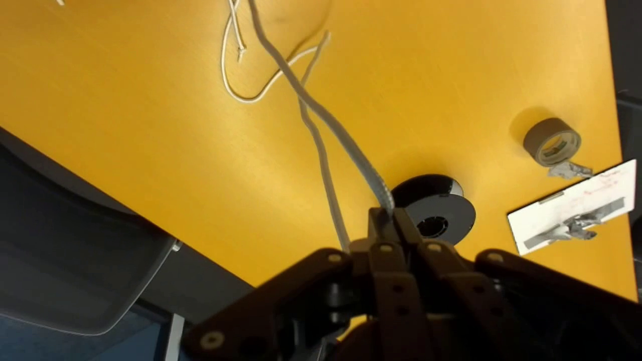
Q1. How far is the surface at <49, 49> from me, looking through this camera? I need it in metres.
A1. Around 0.543 metres

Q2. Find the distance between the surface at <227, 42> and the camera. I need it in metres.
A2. Around 0.567 metres

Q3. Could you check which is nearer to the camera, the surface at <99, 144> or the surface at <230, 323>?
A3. The surface at <230, 323>

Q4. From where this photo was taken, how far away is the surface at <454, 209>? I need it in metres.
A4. Around 0.823 metres

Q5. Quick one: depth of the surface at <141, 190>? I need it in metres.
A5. Around 0.735 metres

